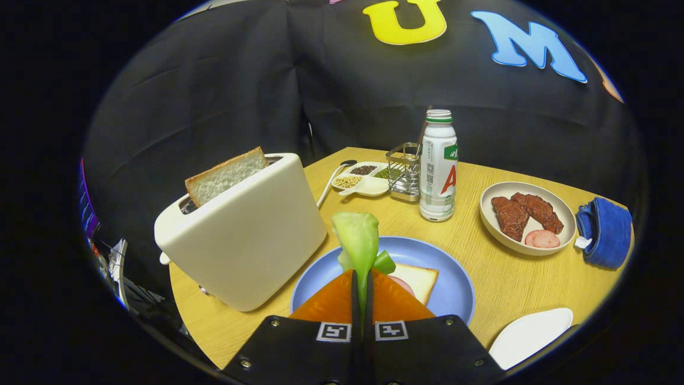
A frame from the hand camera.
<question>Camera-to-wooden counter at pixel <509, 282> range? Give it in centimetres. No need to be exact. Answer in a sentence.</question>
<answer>The camera's distance to the wooden counter at pixel <509, 282> comes out to 16 centimetres.</answer>
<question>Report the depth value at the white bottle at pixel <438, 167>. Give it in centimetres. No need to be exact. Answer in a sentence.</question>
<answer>Looking through the camera, the white bottle at pixel <438, 167> is about 24 centimetres away.</answer>
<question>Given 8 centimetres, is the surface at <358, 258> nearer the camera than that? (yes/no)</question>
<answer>no</answer>
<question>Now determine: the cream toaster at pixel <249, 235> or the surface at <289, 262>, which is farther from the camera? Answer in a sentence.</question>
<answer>Between the surface at <289, 262> and the cream toaster at pixel <249, 235>, the one that lies farther from the camera is the surface at <289, 262>.</answer>
